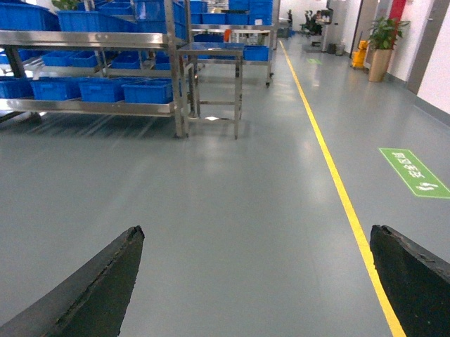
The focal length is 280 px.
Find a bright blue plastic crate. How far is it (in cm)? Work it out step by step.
Position in the image: (13, 87)
Endpoints: (16, 78), (16, 97)
Size in the image = 97 − 78 = 19 px
Real size ≈ 17.1 cm
Depth = focal length × real size / size in the image = 280 × 17.1 / 19 = 252.0 cm
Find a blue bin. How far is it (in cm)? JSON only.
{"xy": [72, 20], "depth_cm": 217.7}
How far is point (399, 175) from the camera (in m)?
2.147
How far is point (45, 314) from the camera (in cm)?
6.2
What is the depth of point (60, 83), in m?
2.482
